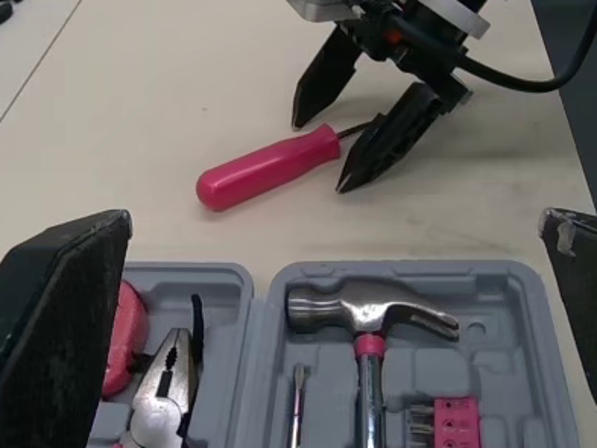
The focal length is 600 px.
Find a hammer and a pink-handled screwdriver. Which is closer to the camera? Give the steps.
Hammer: at (363, 306), depth ≈ 26.0 cm
Pink-handled screwdriver: at (278, 163), depth ≈ 34.0 cm
Comparison: 26.0 < 34.0
Closer: hammer
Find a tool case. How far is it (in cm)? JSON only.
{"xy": [505, 359], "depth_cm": 24.4}
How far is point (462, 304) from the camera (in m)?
0.265
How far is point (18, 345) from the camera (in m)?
0.062
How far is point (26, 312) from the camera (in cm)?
6.5
